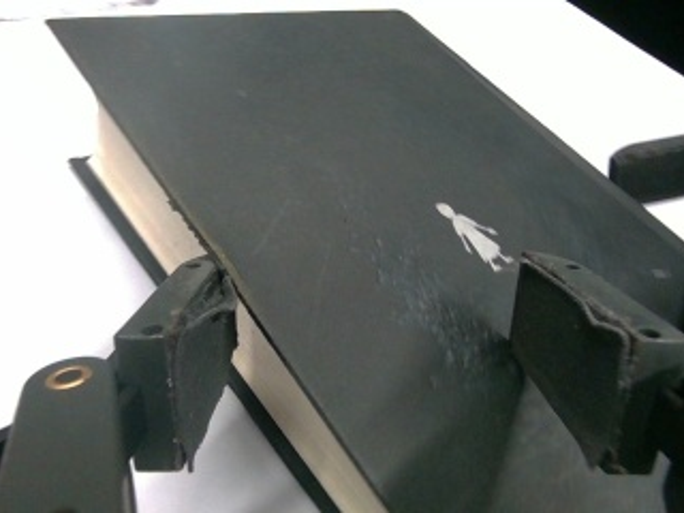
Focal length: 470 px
Camera-to-point <16, 152> range? I need it in centimeters. A rough figure will do. -> 14 centimetres
how far away is point <238, 120> from the camera in this shot
I need it in centimeters. A rough figure will do. -> 12 centimetres
What's nearer the camera in this picture, point <674, 424> or point <398, 319>? -> point <674, 424>
